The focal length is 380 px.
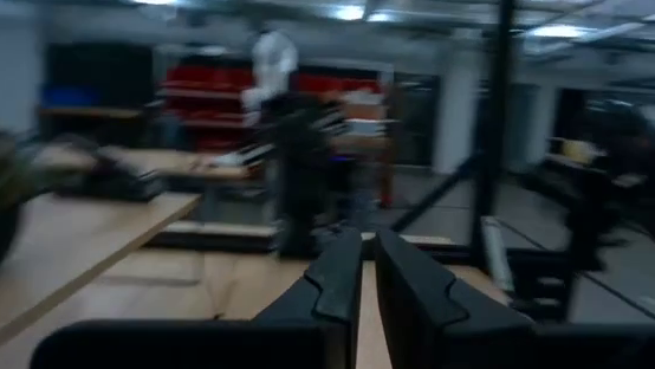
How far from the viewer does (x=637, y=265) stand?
321.9 centimetres

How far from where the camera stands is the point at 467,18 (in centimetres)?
477.0

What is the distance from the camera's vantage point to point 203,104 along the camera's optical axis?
13.564 ft

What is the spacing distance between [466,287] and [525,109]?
5505 millimetres

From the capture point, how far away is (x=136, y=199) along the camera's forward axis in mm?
536

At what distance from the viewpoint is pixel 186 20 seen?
14.869ft

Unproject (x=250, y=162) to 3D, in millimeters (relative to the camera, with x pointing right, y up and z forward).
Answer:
(-125, 35, 624)

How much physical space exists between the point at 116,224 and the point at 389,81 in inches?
188.32

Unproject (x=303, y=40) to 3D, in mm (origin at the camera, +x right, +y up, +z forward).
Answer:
(-309, 1841, 4909)

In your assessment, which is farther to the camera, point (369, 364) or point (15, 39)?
point (15, 39)

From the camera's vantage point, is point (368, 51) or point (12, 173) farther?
point (368, 51)

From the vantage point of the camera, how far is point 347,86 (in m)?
3.981

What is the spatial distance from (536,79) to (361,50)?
228.0cm

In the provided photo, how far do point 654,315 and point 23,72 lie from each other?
608.5 cm

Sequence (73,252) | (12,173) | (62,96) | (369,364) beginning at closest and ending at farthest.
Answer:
(12,173) → (73,252) → (369,364) → (62,96)

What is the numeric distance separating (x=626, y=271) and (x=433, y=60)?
323.7 cm

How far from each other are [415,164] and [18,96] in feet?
15.447

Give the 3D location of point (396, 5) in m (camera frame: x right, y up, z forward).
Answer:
(0.873, 2.259, 4.782)

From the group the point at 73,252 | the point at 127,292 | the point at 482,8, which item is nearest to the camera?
the point at 73,252

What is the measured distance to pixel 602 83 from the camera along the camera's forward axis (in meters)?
4.735

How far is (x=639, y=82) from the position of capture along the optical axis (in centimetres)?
463.5

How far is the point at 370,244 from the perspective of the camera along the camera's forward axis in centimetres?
81.3

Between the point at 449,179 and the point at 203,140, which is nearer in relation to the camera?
the point at 449,179
